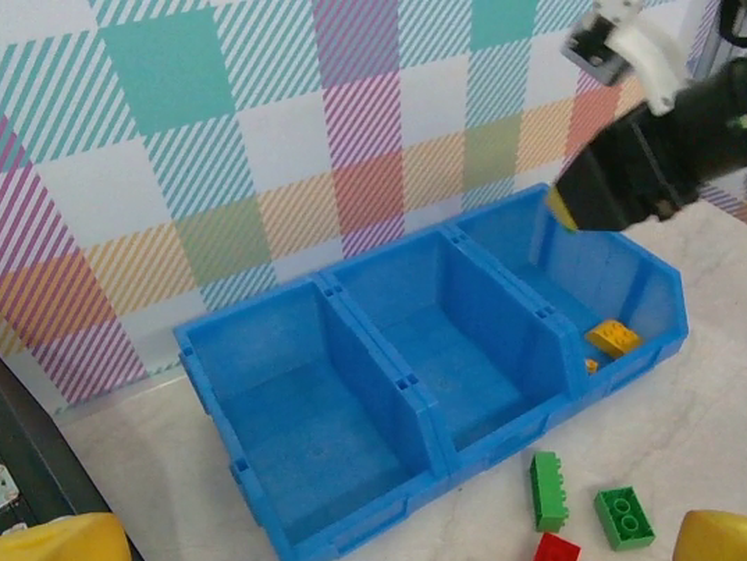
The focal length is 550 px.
**In the sentence 'the blue tray near (365, 386) is ___ than the green lego near (628, 528)', which word makes the sentence true, bigger or smaller?**
bigger

**Would the claim that the blue tray near (365, 386) is smaller than the green lego near (628, 528) be incorrect for the real objects?**
yes

